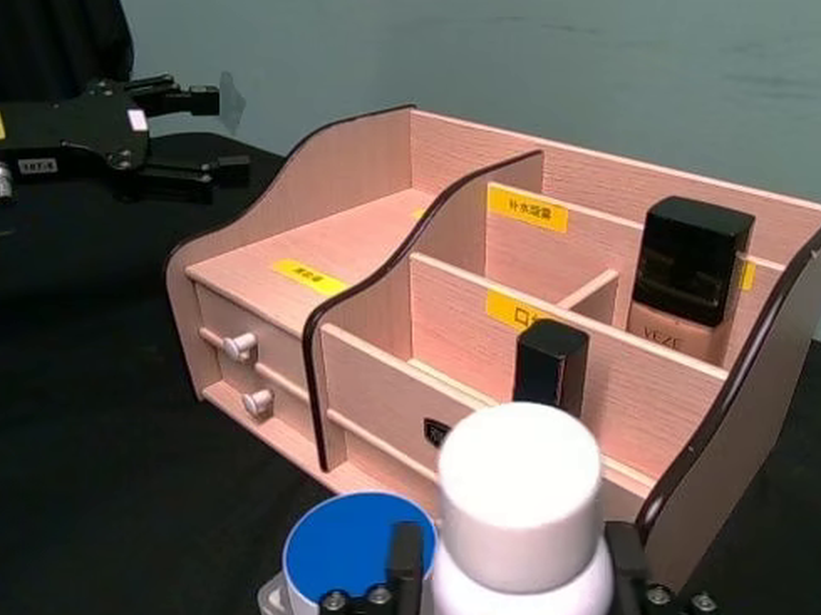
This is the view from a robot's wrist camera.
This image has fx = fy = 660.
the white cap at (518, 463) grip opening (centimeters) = 3.0
